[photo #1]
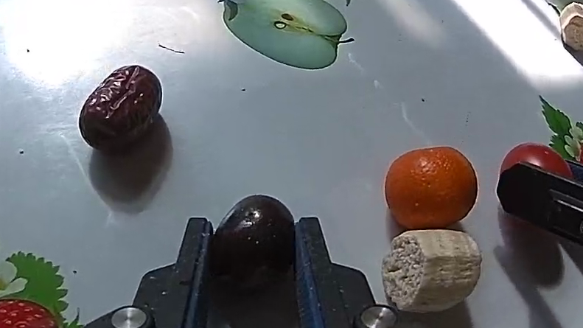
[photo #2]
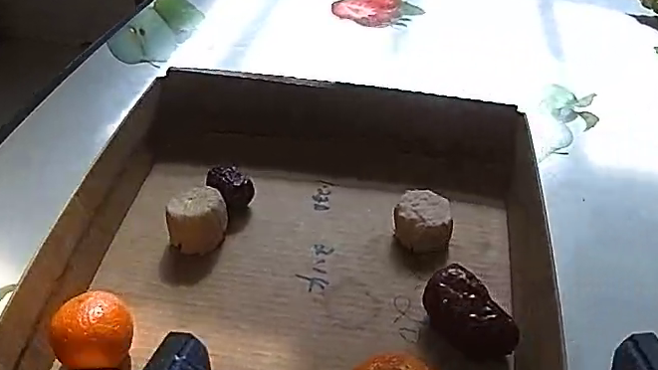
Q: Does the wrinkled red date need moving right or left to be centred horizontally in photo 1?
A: right
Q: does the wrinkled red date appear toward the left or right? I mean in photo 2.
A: right
